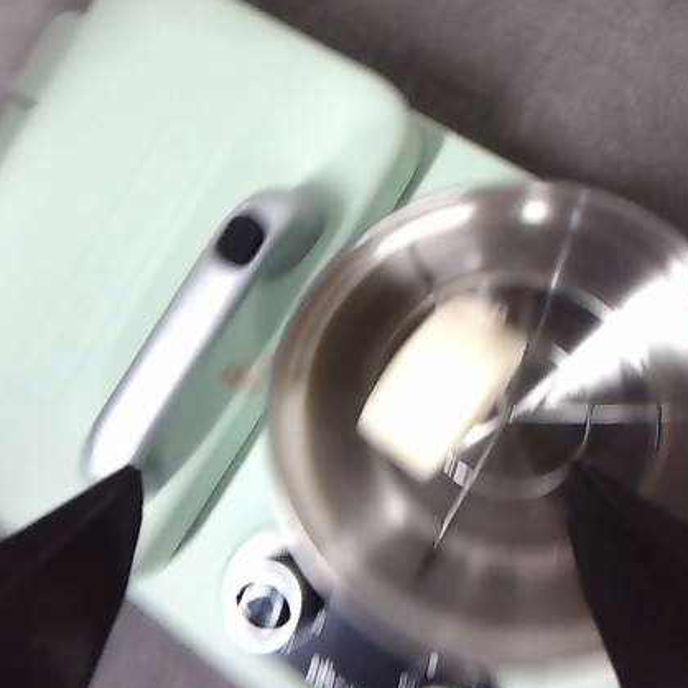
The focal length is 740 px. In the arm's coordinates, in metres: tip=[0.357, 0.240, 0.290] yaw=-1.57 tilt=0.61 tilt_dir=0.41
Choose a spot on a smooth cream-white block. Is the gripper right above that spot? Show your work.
Smooth cream-white block: pixel (451, 369)
Where the gripper would land: (469, 467)
Offset right in the picture ≈ -0.001 m
Offset up in the picture ≈ 0.033 m
Picture right, in the arm's axes = (cos(yaw), sin(yaw)) = (cos(-1.57), sin(-1.57)) = (0.001, -1.000)
Picture up, in the arm's axes = (-sin(yaw), cos(yaw)) = (1.000, 0.001)
Move = offset right * picture right + offset up * picture up = -0.001 * (0.001, -1.000) + 0.033 * (1.000, 0.001) = (0.033, 0.001) m
New position = tip + move = (0.357, 0.240) + (0.033, 0.001) = (0.390, 0.241) m
Length of the move = sqrt(0.033^2 + 0.001^2) = 0.033 m
Lined up (within 0.02 m)? 0.033 >= 0.02, so no
